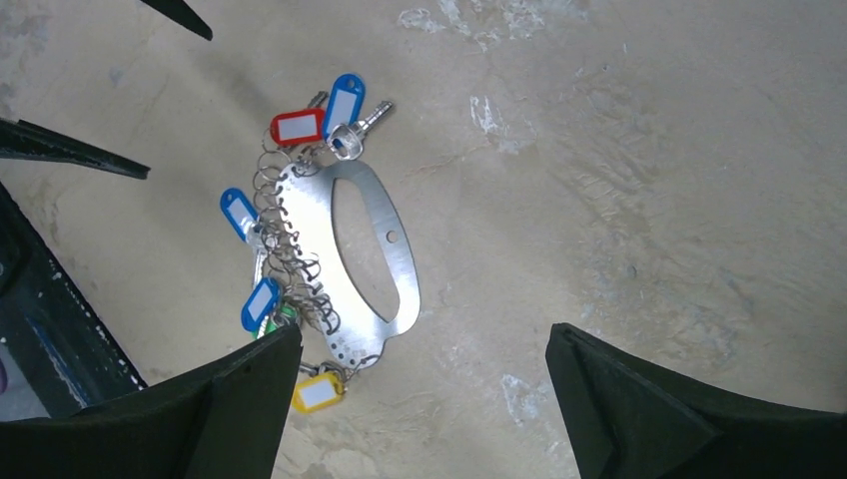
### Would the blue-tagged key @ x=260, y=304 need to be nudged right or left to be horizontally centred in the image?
Right.

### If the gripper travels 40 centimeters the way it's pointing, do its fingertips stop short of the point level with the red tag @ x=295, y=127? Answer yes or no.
No.

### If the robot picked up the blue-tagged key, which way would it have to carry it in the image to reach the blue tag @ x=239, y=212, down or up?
Up.

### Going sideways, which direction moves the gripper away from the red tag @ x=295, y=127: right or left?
Right.

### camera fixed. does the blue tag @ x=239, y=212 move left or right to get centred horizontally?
Right.

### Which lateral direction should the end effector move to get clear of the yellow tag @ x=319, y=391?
Right.

